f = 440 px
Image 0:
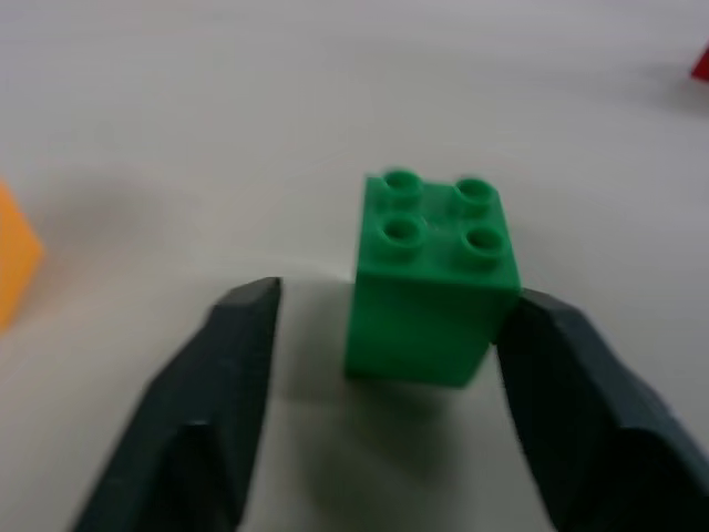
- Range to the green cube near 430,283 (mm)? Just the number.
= 81
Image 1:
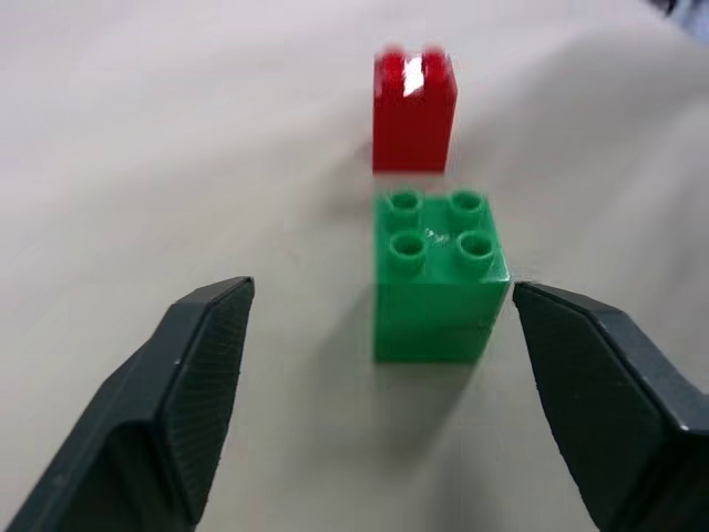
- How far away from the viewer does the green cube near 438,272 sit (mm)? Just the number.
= 112
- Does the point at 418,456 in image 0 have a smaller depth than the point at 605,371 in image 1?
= no
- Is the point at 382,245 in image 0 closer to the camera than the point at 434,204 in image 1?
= yes
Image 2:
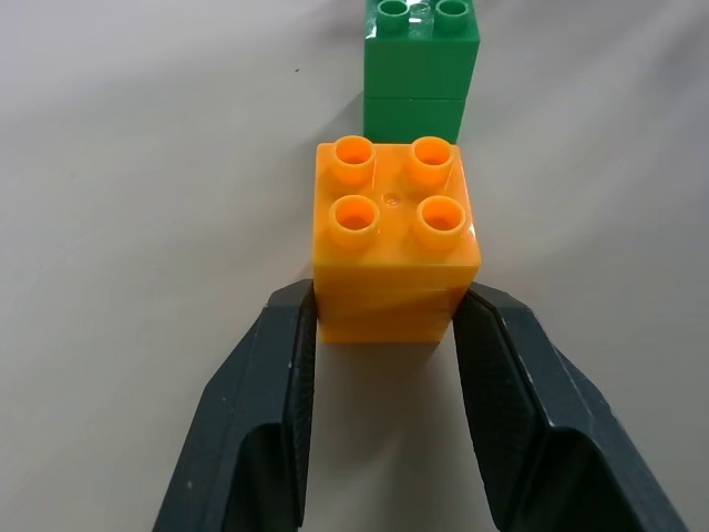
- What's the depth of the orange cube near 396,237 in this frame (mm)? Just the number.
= 87
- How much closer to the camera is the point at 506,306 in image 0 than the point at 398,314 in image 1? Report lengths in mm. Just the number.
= 34
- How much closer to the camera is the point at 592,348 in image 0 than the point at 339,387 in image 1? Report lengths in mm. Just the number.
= 56
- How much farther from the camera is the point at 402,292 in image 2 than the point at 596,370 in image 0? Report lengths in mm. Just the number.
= 26
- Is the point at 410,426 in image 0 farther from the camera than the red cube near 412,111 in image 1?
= no
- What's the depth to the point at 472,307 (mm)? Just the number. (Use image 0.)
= 85
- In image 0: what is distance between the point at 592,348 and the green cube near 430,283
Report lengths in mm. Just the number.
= 29
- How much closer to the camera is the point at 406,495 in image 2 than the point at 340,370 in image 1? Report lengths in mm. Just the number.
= 37
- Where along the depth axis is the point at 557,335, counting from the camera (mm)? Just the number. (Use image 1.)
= 85
